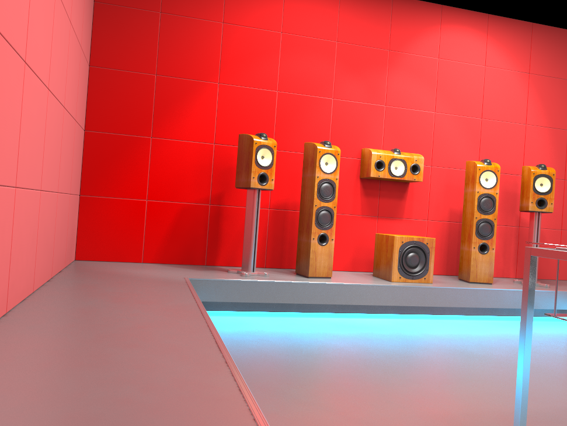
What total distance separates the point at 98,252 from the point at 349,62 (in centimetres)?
264

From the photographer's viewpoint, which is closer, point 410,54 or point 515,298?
point 515,298

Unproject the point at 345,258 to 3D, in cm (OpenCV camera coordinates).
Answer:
(55, 40, 456)

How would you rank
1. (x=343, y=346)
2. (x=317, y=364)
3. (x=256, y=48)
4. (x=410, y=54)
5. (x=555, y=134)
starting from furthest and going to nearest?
(x=555, y=134), (x=410, y=54), (x=256, y=48), (x=343, y=346), (x=317, y=364)

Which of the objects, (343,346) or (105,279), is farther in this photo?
(105,279)

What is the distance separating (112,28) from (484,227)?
340cm

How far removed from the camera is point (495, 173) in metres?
4.31

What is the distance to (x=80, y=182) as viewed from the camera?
3.98m

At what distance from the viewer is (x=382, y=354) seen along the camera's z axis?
2802 mm

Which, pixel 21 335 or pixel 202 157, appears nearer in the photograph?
pixel 21 335

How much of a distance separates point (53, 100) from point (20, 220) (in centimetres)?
80

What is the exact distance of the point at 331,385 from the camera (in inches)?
87.6

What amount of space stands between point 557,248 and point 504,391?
1.05m

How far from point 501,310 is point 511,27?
2.71 meters

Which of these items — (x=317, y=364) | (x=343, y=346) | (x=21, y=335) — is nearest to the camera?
(x=21, y=335)

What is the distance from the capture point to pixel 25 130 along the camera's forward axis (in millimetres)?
2158

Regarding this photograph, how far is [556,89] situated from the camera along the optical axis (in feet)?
16.7

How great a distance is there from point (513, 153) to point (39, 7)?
4.29 metres

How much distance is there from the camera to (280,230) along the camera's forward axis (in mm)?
4403

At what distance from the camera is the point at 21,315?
2.06m

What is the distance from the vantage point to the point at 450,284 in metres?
4.10

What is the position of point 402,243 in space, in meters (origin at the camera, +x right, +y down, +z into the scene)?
(0.93, 0.24, 4.02)

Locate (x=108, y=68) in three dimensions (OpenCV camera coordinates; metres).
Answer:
(-1.36, -1.12, 4.04)
